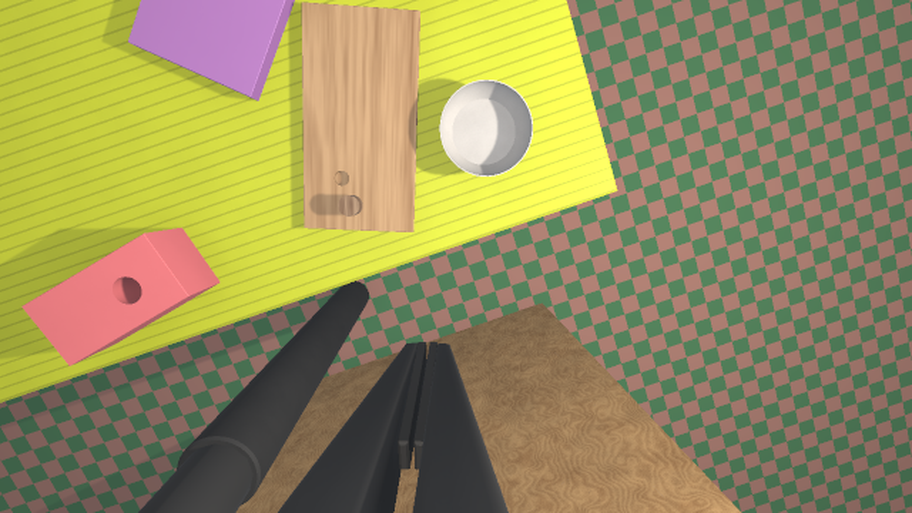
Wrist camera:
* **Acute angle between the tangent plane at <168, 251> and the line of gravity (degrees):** 0
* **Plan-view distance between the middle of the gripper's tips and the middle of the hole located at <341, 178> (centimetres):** 10.6
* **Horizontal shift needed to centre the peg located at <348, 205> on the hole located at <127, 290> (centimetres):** 21.2
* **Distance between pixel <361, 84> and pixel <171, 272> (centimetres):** 25.0
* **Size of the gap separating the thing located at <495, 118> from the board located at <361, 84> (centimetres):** 2.8
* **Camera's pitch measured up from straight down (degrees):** 10
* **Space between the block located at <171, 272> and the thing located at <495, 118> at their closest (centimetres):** 27.4
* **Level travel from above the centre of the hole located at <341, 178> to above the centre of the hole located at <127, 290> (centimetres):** 21.4
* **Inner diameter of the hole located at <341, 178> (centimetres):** 1.5
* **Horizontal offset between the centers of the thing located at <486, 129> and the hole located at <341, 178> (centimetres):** 15.2
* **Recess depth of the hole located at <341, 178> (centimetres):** 0.6
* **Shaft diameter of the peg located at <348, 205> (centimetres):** 2.1
